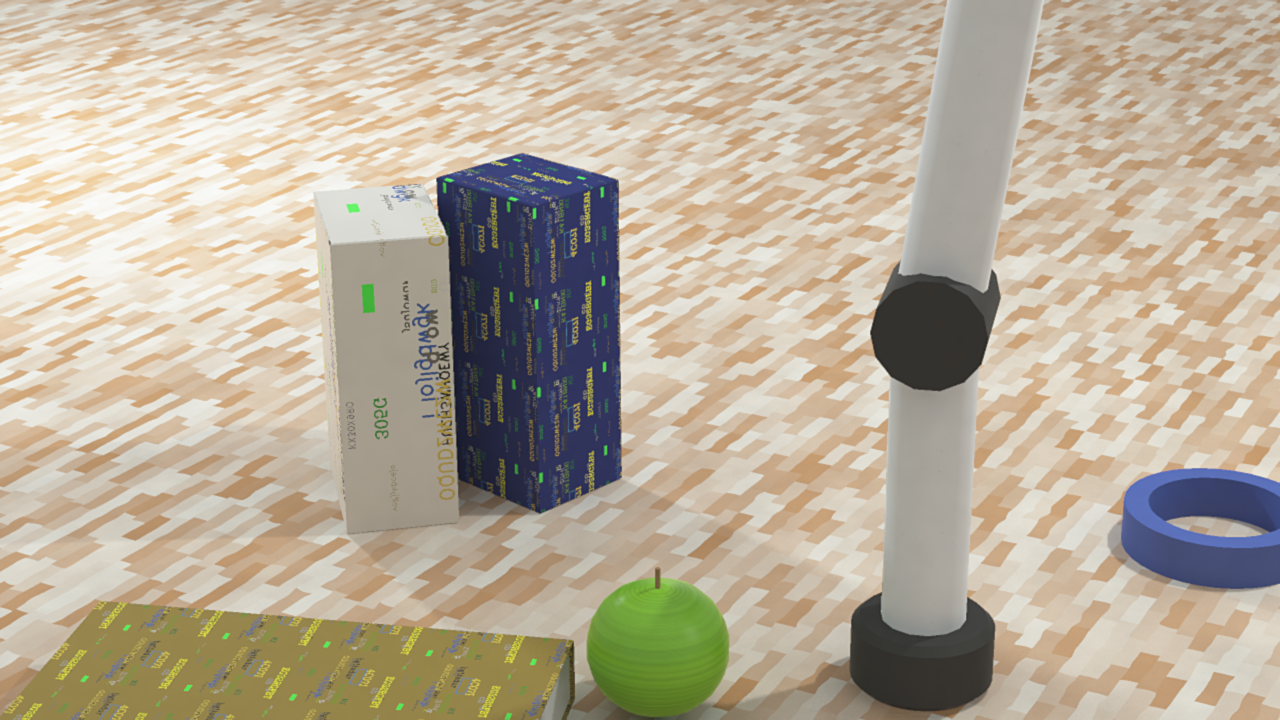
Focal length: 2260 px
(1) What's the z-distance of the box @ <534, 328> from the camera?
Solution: approximately 124.4 centimeters
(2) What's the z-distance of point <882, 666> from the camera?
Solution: approximately 107.5 centimeters
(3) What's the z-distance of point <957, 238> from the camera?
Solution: approximately 100.2 centimeters
